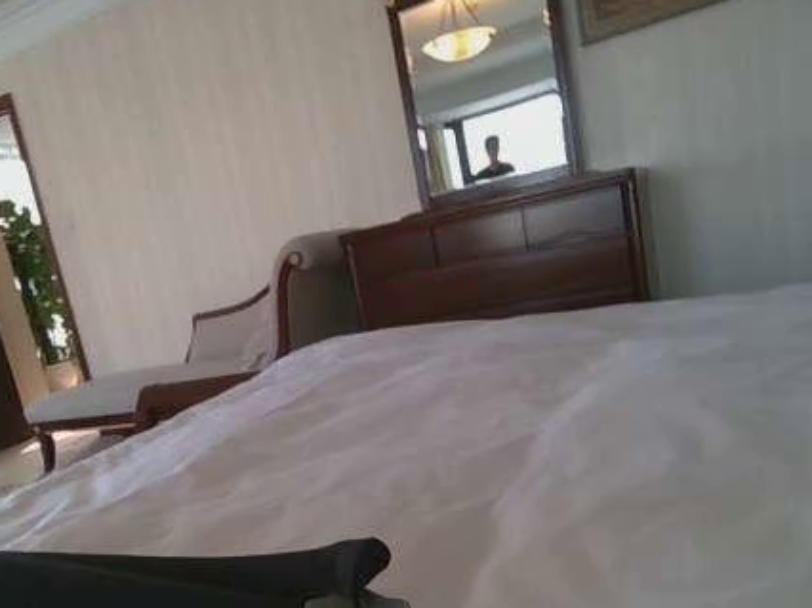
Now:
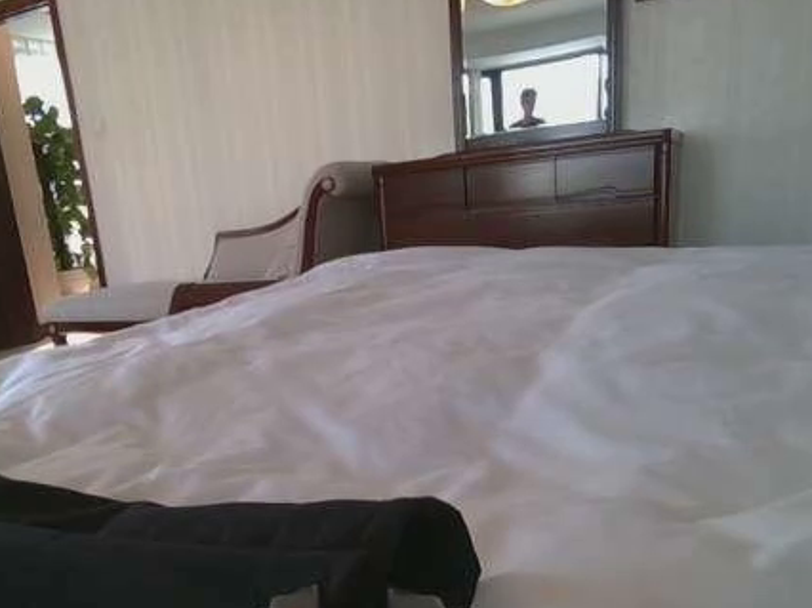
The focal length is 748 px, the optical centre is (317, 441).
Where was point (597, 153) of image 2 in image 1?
[564, 198]
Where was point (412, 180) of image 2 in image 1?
[381, 244]
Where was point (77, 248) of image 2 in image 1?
[61, 341]
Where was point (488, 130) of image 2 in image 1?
[456, 181]
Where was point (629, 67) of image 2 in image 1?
[584, 110]
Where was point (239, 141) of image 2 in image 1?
[206, 223]
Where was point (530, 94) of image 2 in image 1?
[493, 140]
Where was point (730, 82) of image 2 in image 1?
[688, 114]
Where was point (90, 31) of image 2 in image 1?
[51, 133]
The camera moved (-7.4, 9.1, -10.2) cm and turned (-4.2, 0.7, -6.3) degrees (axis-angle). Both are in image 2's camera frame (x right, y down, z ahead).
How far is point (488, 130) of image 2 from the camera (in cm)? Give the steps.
Match in image 1: (456, 181)
Lens distortion: small
Without the rotation = (456, 181) rotated by (4.2, -0.7, 6.3) degrees = (482, 136)
Disparity in x = 482 - 488 = -6 px, too small to triangulate
Estimated depth ~ 327.3 cm
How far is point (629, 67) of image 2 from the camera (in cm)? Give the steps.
Match in image 1: (584, 110)
Lens distortion: small
Without the rotation = (584, 110) rotated by (4.2, -0.7, 6.3) degrees = (622, 76)
Disparity in y = 76 - 67 = 9 px, too small to triangulate
Estimated depth ~ 298.0 cm
